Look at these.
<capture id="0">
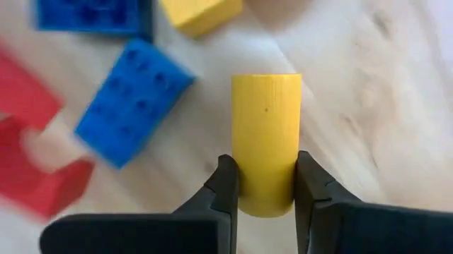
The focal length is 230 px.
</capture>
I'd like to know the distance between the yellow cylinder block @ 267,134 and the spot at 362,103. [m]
0.067
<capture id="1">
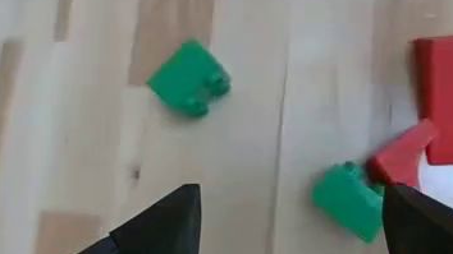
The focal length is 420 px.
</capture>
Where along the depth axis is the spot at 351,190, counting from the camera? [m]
0.173
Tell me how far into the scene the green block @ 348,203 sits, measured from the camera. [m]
0.173
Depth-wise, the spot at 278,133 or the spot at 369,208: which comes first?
spot at 369,208
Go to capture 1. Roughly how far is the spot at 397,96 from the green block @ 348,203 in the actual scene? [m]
0.066
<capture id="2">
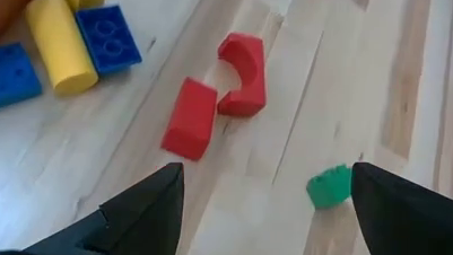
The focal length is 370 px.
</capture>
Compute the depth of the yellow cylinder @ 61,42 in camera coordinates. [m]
0.236
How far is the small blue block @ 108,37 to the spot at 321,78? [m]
0.201
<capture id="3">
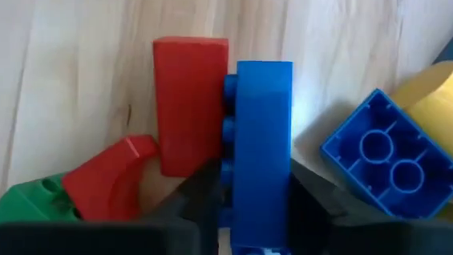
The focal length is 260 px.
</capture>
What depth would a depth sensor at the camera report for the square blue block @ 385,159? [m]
0.098
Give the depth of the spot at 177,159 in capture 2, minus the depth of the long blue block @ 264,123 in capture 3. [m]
0.187
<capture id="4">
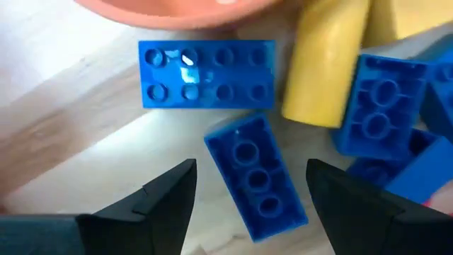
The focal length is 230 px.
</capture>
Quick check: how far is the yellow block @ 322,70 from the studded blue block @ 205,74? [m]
0.051
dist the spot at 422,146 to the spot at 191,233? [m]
0.135
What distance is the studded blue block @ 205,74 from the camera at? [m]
0.104
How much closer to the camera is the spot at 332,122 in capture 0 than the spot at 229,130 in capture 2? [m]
0.170
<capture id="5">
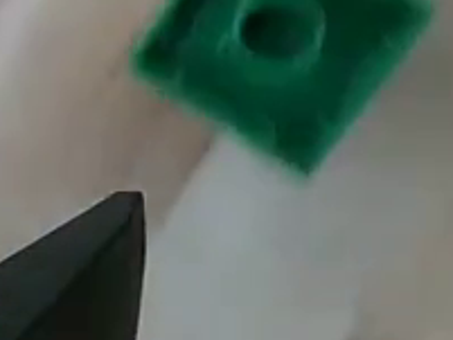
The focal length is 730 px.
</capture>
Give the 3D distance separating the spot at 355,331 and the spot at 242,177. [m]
0.040
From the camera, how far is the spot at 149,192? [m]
0.135
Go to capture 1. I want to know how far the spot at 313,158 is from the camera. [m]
0.208
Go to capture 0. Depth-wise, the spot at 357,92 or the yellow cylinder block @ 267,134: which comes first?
yellow cylinder block @ 267,134
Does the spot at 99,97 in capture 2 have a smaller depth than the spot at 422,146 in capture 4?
No
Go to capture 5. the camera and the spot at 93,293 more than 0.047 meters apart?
Yes
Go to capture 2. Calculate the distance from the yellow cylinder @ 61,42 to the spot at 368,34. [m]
0.318
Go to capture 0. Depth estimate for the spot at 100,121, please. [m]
0.117
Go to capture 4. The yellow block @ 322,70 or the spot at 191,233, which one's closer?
yellow block @ 322,70
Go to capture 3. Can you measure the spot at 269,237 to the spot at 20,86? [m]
0.130
